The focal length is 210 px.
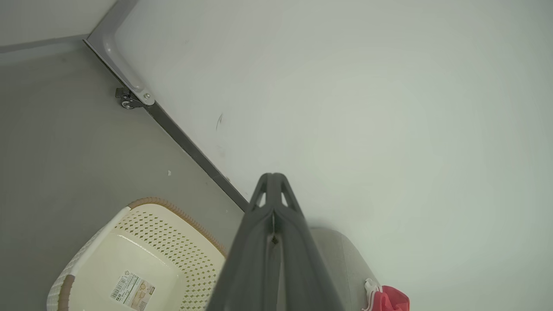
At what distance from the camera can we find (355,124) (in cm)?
58.4

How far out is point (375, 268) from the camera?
94.1 centimetres

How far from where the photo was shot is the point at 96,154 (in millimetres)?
465

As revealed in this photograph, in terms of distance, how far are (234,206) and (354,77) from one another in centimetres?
59.5

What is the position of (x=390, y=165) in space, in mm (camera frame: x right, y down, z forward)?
(342, 44, 641)

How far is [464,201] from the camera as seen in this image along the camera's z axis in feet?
2.21

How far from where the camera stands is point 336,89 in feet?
1.77

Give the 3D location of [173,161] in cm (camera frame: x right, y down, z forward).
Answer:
(-31.4, 3.1, 64.5)

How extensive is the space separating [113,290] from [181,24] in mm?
585

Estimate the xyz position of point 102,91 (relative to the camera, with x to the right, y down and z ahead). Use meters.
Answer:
(-0.452, -0.154, 0.532)

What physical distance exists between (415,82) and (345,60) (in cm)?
17.7

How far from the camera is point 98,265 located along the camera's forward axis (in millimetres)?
385

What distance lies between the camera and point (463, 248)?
31.26 inches

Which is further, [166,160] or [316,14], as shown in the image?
[166,160]

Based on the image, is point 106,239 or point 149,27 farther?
point 149,27

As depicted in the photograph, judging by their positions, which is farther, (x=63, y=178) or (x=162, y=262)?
(x=162, y=262)

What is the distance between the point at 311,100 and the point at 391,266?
837mm

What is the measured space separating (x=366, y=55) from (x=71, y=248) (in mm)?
714

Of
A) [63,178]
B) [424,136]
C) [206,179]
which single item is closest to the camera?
[63,178]

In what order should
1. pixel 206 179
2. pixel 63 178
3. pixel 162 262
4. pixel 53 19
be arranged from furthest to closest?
pixel 206 179, pixel 162 262, pixel 63 178, pixel 53 19

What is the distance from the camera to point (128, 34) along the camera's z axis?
51.5cm

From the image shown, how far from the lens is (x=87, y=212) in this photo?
40.9 centimetres

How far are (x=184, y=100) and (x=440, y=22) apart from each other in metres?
0.65
